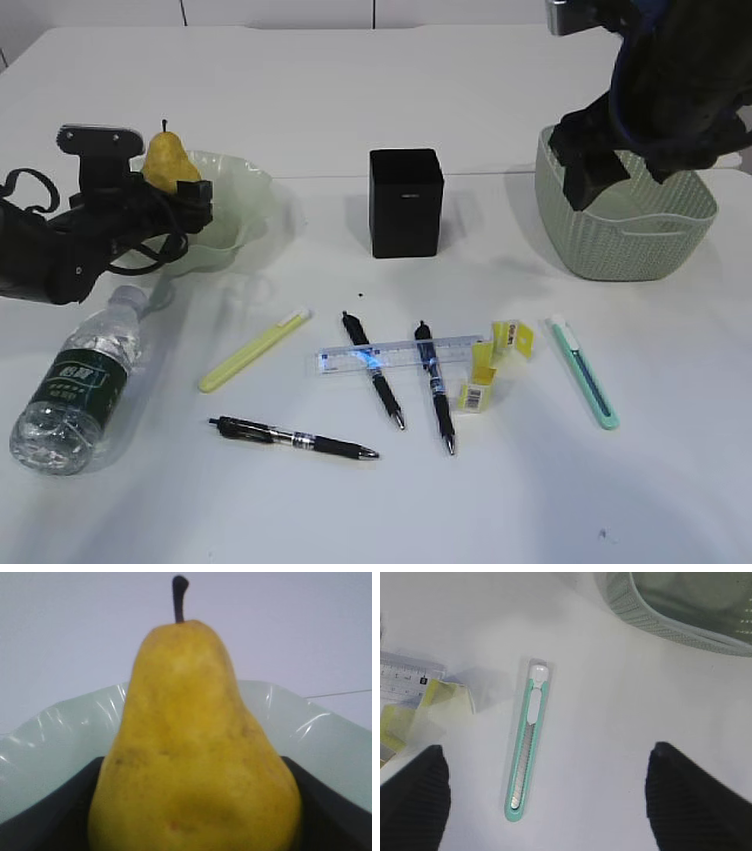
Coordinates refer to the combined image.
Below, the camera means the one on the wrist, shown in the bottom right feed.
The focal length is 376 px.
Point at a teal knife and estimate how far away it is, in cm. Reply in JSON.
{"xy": [526, 744], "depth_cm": 30.7}
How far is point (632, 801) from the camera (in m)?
0.324
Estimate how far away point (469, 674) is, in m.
0.307
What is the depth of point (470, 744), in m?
0.306
